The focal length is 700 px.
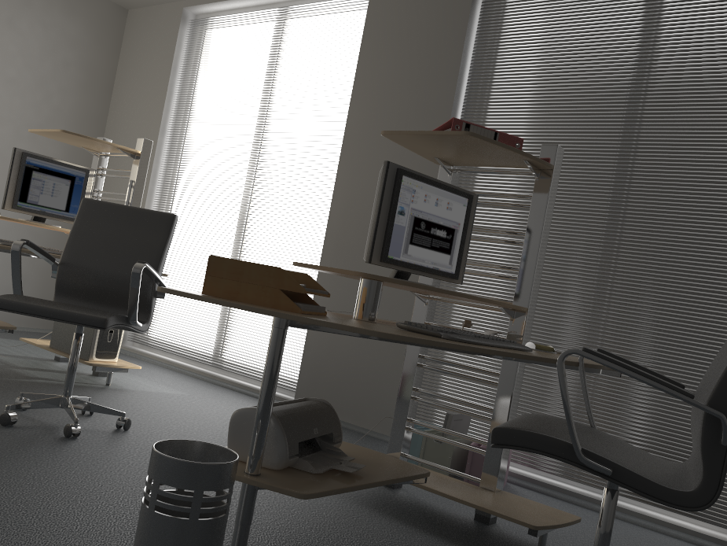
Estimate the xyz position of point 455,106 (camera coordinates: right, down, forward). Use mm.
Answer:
(553, -1000, 4211)

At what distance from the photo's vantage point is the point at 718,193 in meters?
3.32

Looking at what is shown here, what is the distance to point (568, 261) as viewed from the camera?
3.70m

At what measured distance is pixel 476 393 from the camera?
12.8ft

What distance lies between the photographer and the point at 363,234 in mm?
4442

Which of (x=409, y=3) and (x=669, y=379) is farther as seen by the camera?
(x=409, y=3)

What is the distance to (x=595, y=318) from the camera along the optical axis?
141 inches

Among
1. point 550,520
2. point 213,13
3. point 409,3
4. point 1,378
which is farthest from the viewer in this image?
point 213,13

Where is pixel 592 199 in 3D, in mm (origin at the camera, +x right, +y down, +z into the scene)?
(1207, -386, 3672)

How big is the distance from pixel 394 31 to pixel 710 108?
79.4 inches

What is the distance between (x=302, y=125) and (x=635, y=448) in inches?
140

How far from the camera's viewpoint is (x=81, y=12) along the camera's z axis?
603 cm

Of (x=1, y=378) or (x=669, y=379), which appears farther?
(x=1, y=378)

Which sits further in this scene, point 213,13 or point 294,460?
point 213,13

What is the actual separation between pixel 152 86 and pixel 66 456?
4.12 m

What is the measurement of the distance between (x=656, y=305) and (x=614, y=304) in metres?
0.21

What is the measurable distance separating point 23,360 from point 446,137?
3.35 m

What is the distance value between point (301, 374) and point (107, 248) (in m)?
1.66

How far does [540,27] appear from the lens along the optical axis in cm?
400

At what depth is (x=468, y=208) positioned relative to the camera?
2.79 metres

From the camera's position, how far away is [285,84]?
16.8 feet

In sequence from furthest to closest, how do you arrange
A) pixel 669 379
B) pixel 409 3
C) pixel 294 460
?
1. pixel 409 3
2. pixel 669 379
3. pixel 294 460

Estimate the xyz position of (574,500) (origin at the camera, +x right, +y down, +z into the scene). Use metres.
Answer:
(1.04, 1.12, 3.41)
